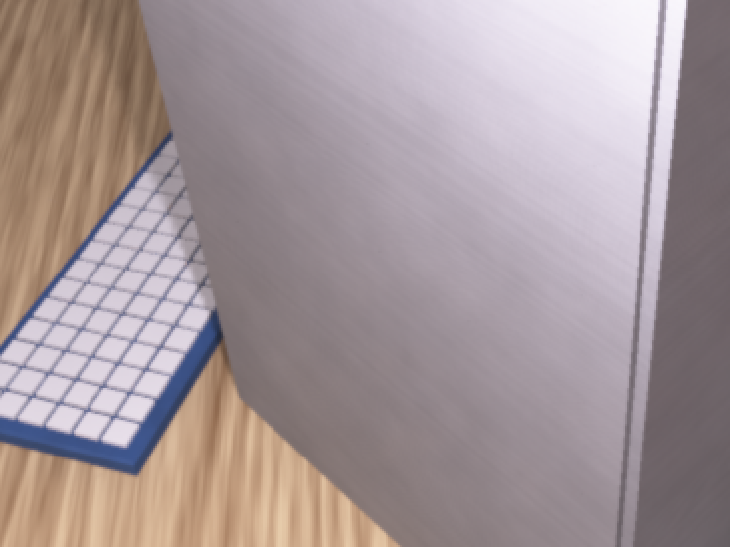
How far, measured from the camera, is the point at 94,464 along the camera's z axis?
0.763 m

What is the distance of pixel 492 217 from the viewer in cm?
43.8

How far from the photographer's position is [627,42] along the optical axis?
33.2 centimetres

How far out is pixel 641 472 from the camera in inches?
18.09

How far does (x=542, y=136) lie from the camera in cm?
38.7

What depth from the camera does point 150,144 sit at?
98.1 centimetres

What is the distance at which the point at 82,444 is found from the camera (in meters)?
0.761

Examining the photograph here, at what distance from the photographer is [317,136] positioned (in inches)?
20.20
